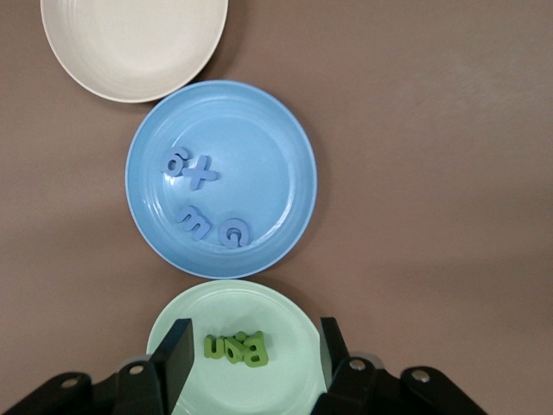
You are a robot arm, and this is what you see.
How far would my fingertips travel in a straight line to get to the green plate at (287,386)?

It measures 24.4 cm.

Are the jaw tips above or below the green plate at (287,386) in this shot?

In the shot, the jaw tips are above the green plate at (287,386).

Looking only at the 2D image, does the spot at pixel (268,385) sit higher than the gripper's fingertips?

No.

